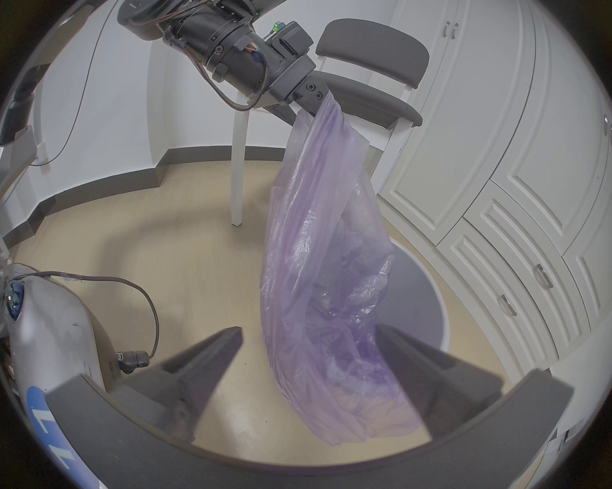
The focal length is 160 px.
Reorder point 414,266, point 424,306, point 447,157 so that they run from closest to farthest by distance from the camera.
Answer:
point 424,306, point 414,266, point 447,157

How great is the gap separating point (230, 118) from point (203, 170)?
1.124 feet

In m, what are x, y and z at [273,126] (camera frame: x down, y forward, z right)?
(-0.770, 0.912, -0.210)

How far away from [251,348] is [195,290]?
186 mm

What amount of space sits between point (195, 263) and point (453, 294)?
0.979m

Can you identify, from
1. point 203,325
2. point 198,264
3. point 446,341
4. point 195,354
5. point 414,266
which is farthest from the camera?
point 198,264

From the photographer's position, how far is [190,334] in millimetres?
268

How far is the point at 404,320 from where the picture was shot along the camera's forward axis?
8.75 inches

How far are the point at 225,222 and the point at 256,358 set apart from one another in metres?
0.429

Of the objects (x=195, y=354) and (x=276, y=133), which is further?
(x=276, y=133)

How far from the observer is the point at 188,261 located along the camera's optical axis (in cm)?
38.0

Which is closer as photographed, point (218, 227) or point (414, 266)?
point (414, 266)

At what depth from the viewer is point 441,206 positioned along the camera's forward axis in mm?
574

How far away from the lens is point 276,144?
1.003m

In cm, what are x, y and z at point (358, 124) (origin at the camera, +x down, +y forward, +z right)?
(-21.9, 25.0, 9.5)

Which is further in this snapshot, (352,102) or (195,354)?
(352,102)

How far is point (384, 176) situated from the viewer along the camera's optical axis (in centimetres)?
28.7

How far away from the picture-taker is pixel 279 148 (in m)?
1.019

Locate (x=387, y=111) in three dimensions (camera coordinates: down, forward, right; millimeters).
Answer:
(-216, 202, 131)

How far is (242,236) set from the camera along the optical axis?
505 millimetres

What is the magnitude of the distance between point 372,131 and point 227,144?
0.931 meters

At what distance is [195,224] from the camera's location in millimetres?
478

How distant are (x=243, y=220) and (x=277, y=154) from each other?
727mm
